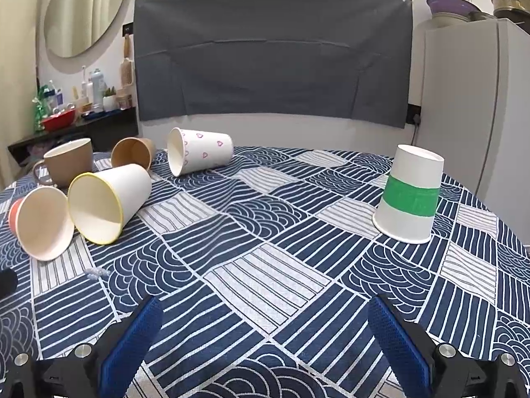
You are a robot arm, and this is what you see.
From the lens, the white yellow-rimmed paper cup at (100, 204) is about 235mm away.
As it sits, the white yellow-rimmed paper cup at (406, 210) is 91mm tall.
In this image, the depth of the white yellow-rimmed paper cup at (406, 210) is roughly 230mm.
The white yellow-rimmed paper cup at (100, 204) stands 68mm high.
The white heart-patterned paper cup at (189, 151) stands 64mm high.
